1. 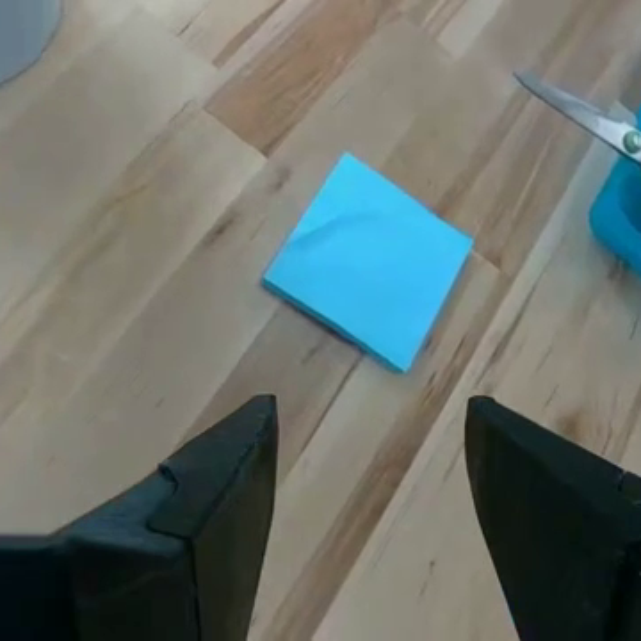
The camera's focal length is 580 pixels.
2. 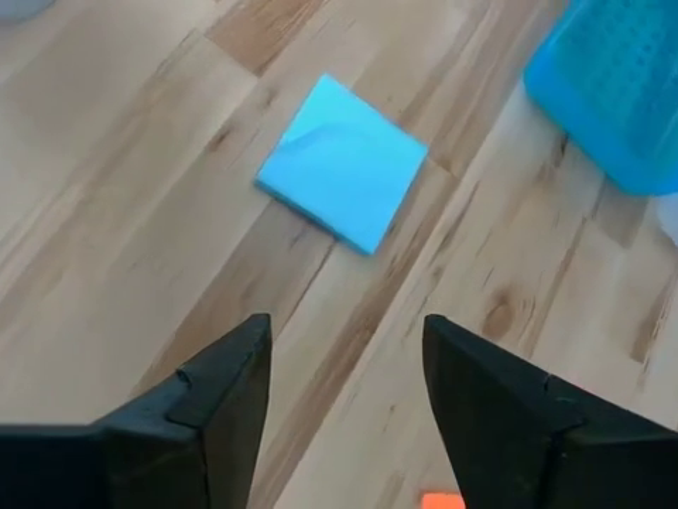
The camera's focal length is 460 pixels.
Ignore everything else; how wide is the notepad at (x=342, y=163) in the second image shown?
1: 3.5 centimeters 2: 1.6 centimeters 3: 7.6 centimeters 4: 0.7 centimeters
3
